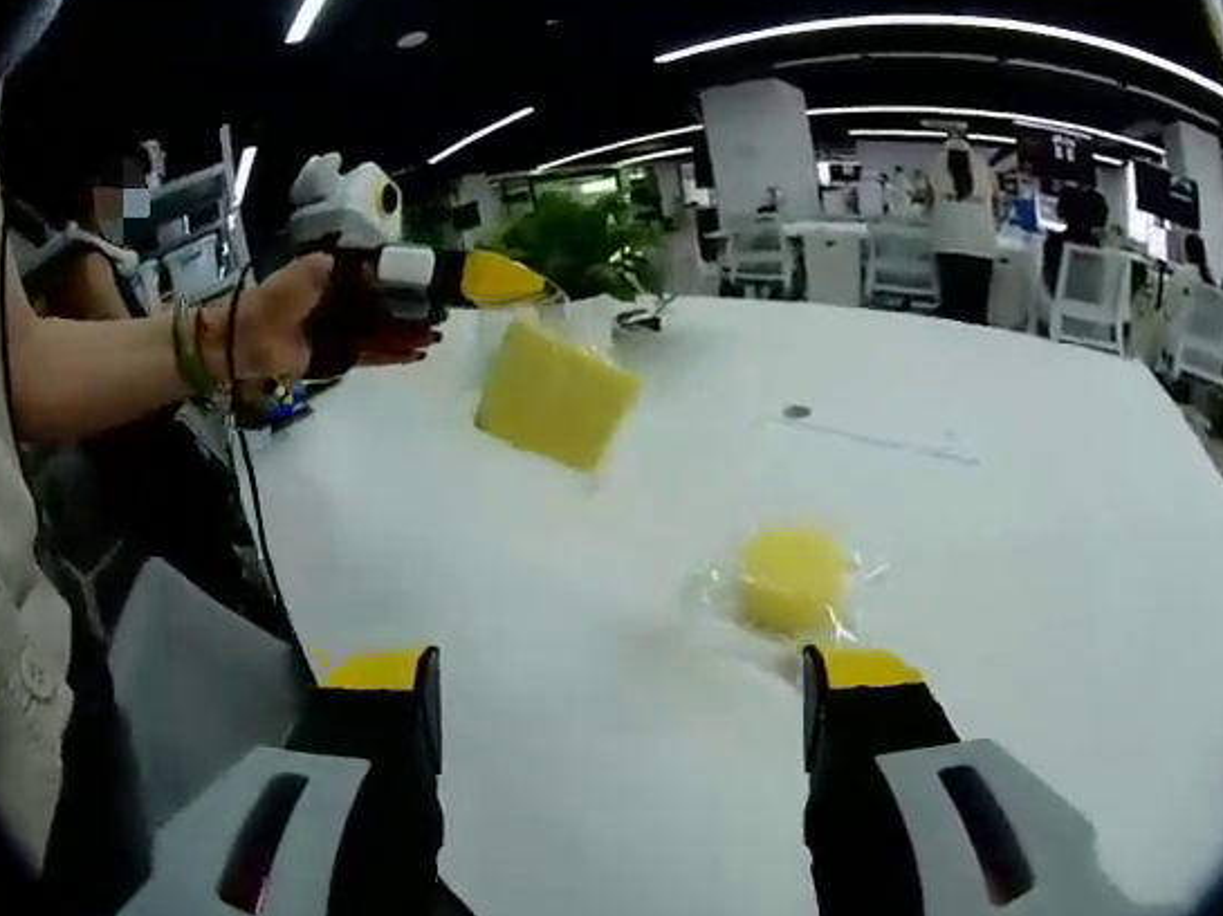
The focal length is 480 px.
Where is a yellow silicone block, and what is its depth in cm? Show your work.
Location: (559, 400)
Edge pixels: (491, 370), (616, 428)
Size in pixels = √((616 - 491)² + (428 - 370)²) = 138 px
Actual size ≈ 8.0 cm
Depth = focal length × actual size / size in pixels = 480 × 8.0 / 138 = 27.8 cm
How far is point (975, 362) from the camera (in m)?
0.646
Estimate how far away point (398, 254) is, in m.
0.235
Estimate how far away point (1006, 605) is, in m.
0.260
